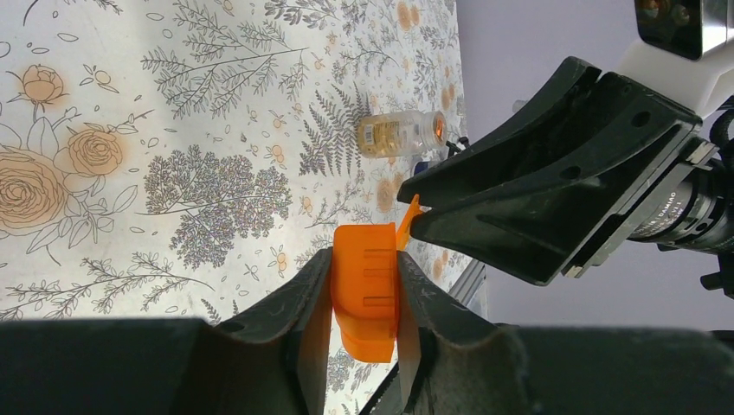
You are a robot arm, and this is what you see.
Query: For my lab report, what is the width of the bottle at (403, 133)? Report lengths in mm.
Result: 47
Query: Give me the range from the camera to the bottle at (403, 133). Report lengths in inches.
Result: 15.9
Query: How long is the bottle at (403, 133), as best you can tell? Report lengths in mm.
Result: 97
